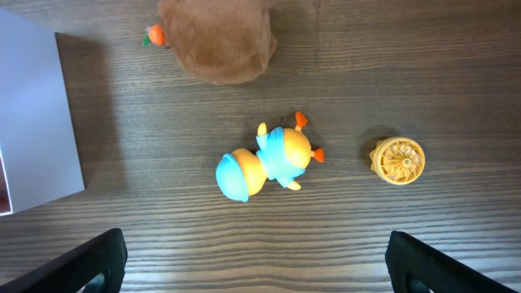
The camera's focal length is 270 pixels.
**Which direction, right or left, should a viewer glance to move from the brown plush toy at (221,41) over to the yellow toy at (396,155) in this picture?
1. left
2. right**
2.

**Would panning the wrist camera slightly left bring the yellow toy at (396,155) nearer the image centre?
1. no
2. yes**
1.

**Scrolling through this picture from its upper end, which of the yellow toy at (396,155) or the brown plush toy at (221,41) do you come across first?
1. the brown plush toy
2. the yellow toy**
1.

